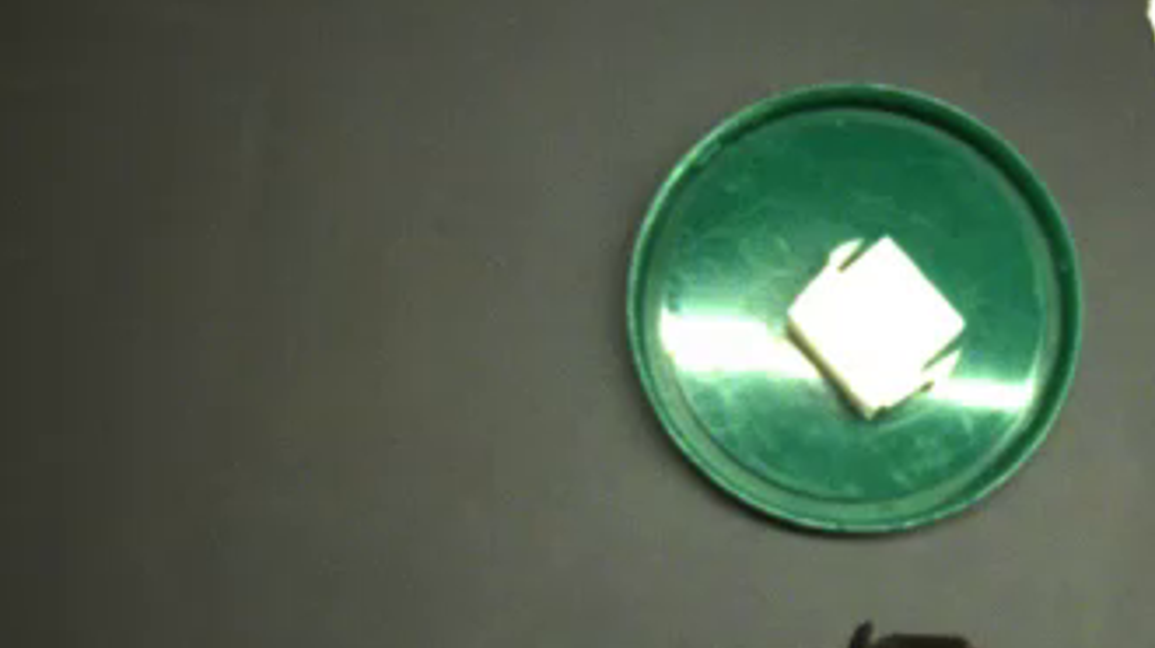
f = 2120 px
<question>Give me the width of the white terminal, please. In centimetres, please. Return JSON.</question>
<answer>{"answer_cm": 2.0}</answer>
<question>Need depth of the green lid from the camera. In centimetres, please. Return JSON.</question>
<answer>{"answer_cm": 31.7}</answer>
<question>The white terminal is how far from the camera in centimetres? Return JSON.</question>
<answer>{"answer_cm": 31.3}</answer>
